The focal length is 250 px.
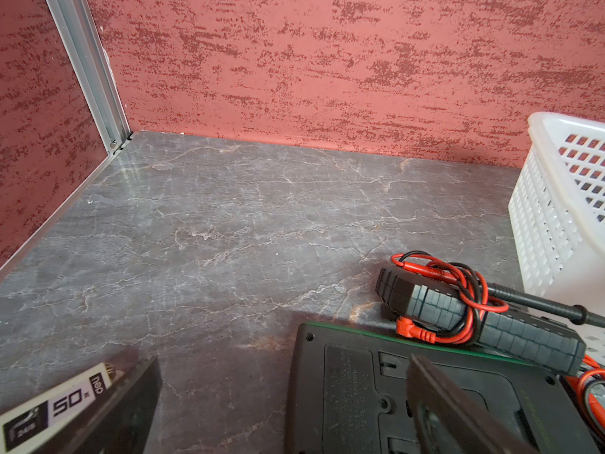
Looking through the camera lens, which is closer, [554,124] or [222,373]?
[222,373]

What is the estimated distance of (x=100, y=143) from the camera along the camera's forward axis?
389 millimetres

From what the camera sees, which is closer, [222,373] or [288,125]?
[222,373]

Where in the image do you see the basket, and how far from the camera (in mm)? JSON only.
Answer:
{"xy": [549, 220], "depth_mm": 225}

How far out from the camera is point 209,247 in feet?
0.823

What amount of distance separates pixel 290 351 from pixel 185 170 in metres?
0.259

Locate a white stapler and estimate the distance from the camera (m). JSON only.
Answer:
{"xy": [38, 412], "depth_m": 0.116}

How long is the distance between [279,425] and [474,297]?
0.478 ft

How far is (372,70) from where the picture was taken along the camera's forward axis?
0.375 metres

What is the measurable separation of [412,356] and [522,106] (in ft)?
1.596

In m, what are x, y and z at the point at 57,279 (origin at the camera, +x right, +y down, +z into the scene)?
(-0.214, 0.042, 0.204)

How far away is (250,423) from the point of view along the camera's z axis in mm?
162

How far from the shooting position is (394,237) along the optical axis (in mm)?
299

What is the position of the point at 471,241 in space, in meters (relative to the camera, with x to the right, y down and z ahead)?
(0.193, 0.015, 0.313)

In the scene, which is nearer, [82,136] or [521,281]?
[521,281]

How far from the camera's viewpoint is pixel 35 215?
28.7 centimetres

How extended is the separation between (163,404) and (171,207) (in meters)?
0.188

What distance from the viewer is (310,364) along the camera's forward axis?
0.164 meters

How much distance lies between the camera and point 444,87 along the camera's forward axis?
39.5cm

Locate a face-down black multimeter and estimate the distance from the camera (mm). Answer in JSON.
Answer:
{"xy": [373, 392], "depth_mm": 158}
